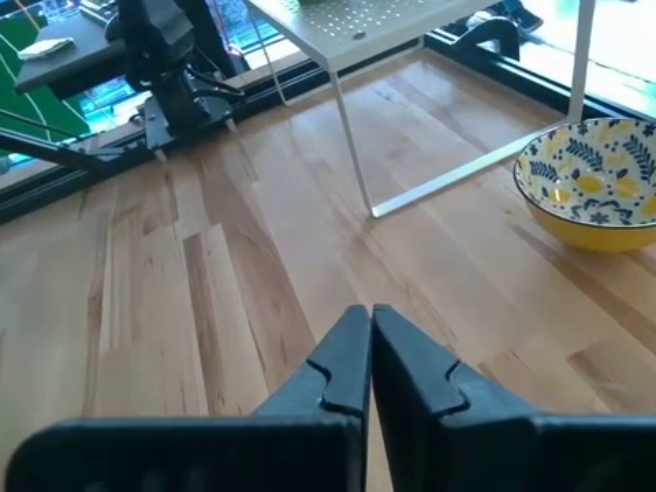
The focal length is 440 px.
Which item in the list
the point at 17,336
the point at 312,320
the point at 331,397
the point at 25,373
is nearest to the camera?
the point at 331,397

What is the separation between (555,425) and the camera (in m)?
0.035

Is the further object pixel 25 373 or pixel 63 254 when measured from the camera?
pixel 63 254

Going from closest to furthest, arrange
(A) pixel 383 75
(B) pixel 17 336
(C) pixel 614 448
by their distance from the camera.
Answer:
1. (C) pixel 614 448
2. (B) pixel 17 336
3. (A) pixel 383 75

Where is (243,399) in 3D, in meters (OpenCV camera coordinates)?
(-0.059, 0.107, 0.309)

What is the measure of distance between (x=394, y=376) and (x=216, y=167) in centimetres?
52.2

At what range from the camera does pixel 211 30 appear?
993mm

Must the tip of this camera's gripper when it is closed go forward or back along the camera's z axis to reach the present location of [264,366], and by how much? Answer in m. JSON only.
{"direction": "forward", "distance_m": 0.215}

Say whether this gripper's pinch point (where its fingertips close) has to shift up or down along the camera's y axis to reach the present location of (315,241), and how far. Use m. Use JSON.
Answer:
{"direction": "up", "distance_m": 0.023}

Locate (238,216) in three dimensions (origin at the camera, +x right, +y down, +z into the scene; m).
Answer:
(-0.095, -0.031, 0.471)

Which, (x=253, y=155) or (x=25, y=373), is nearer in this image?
(x=25, y=373)

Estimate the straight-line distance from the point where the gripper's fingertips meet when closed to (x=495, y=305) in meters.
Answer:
0.226

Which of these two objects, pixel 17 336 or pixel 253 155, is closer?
pixel 17 336

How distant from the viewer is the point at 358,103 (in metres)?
0.585

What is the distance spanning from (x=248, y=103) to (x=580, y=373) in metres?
0.539

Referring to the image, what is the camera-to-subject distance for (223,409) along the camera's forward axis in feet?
1.011

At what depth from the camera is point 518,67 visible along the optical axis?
0.504 meters

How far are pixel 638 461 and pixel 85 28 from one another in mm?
1386

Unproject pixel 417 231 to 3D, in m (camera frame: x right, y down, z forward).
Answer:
(0.077, -0.012, 0.382)

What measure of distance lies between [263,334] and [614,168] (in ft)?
0.980

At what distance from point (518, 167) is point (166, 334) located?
1.017 feet

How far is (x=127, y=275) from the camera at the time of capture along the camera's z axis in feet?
1.479

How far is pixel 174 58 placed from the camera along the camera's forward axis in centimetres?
55.6

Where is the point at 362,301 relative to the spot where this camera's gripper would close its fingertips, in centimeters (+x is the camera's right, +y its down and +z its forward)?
(1.6, 2.4, 23.3)

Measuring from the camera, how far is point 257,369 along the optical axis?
32.4 centimetres

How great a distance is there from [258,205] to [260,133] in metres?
0.165

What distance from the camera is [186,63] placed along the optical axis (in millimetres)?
590
